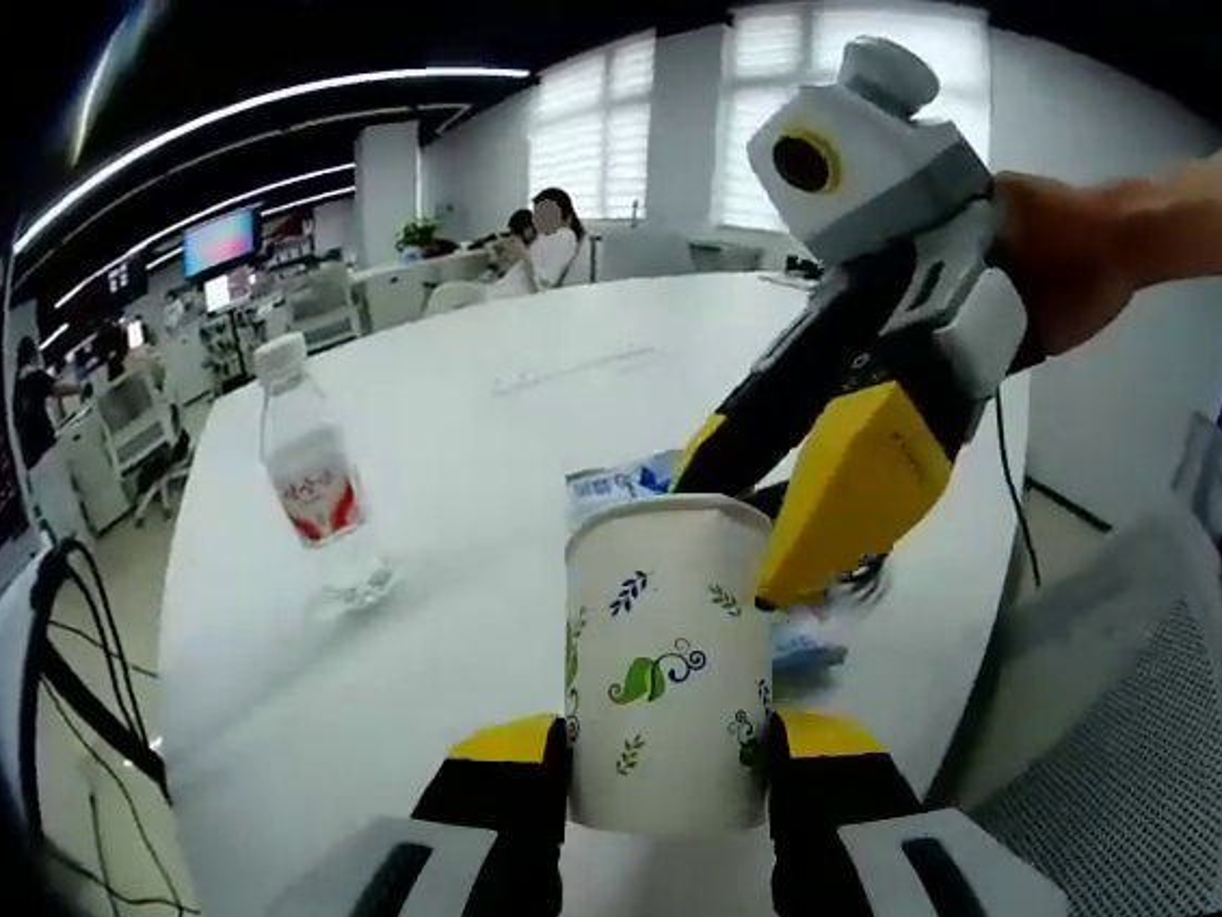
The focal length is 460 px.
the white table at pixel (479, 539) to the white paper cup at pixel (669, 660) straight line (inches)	10
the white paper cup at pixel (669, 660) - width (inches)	2
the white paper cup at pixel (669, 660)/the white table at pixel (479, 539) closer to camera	white paper cup
